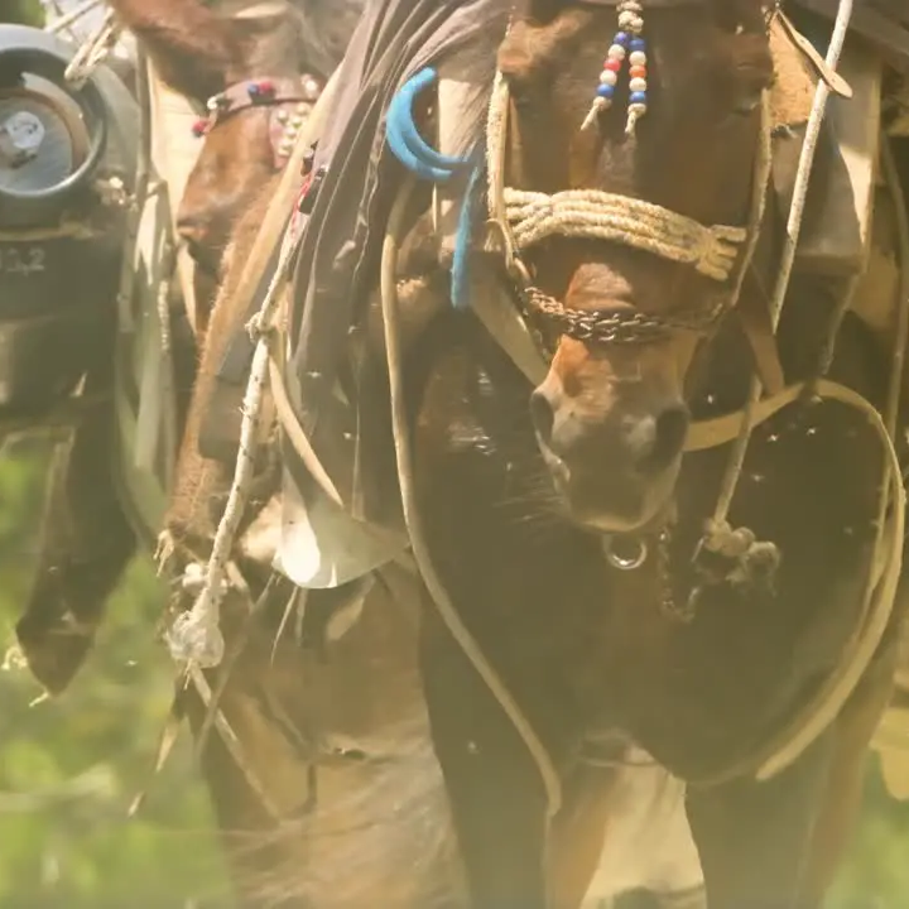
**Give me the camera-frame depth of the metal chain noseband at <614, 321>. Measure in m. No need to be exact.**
Depth: 2.32 m.

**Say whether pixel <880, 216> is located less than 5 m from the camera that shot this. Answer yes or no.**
Yes.

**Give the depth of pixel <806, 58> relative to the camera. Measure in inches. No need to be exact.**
96 in from the camera.

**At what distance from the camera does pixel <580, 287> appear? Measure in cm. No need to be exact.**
Estimated at 234 cm.

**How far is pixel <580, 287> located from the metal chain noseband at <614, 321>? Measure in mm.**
They're about 42 mm apart.

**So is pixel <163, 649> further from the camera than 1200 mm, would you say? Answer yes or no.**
Yes.

